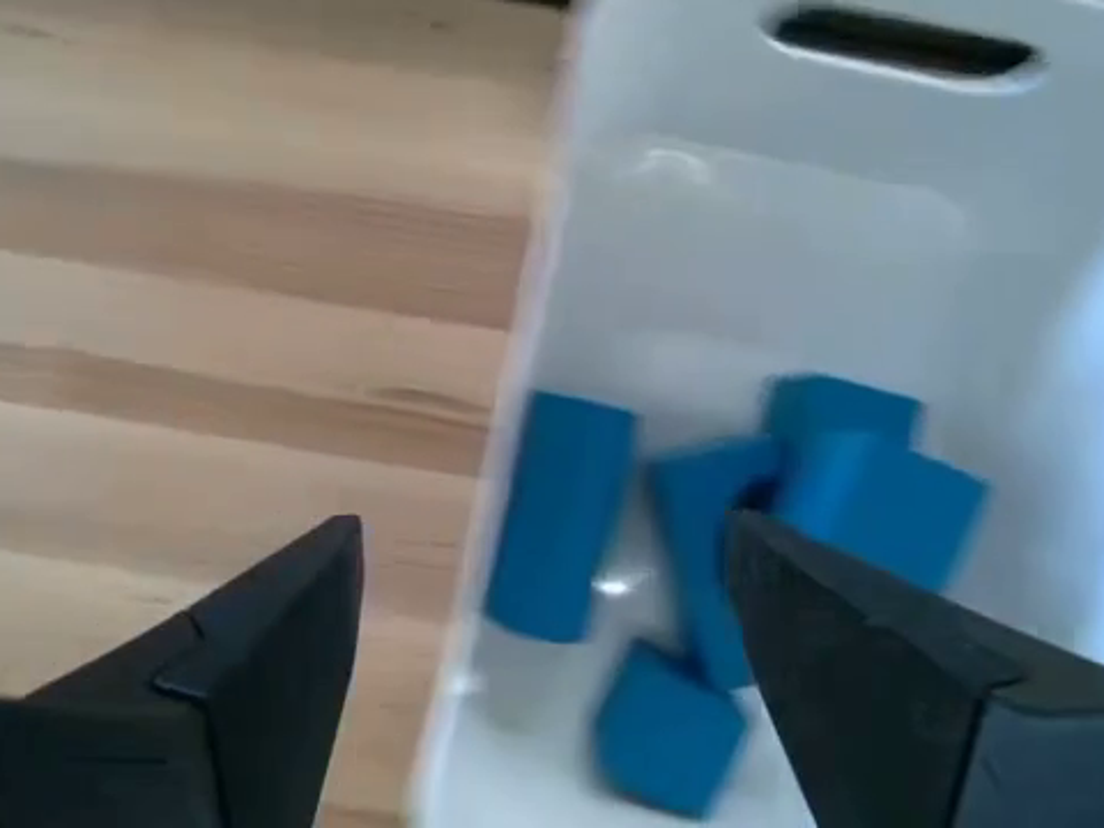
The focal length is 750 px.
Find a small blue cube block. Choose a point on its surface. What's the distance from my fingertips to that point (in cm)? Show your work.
Where the fingertips would meet: pixel (555, 541), depth ≈ 10.9 cm
Small blue cube block: pixel (668, 723), depth ≈ 18.9 cm
Ahead = object depth − fingertip depth = 18.9 − 10.9 = 8.0 cm
Right of the fingertips ≈ 3.7 cm
Down from the fingertips ≈ 6.0 cm
Straight-line distance = √(ahead² + right² + down²) = √(8.0² + 3.7² + 6.0²) = 10.7 cm
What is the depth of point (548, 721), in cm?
21.9
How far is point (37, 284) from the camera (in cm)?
22.3
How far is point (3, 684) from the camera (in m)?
0.222
